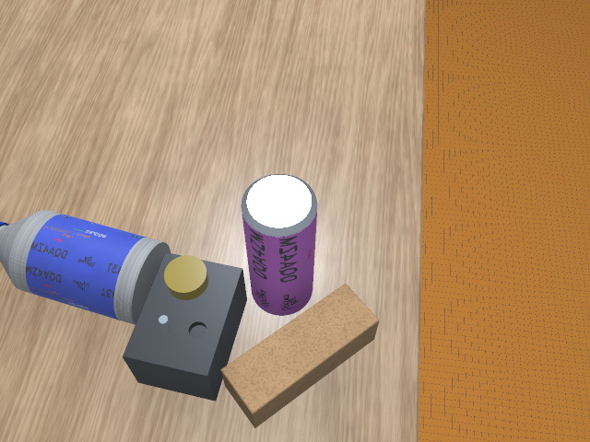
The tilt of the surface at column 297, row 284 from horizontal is 90 deg.
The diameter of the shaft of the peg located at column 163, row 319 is 0.7 centimeters.
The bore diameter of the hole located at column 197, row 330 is 1.4 centimeters.
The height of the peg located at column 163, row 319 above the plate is 1.8 centimeters.
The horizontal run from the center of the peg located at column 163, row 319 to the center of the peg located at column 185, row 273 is 4.2 centimeters.
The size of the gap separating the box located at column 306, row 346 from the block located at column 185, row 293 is 0.4 centimeters.
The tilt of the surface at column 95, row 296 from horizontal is 60 deg.
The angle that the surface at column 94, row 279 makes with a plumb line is 52 deg.
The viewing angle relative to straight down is 33 deg.
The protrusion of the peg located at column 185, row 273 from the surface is 1.3 centimeters.
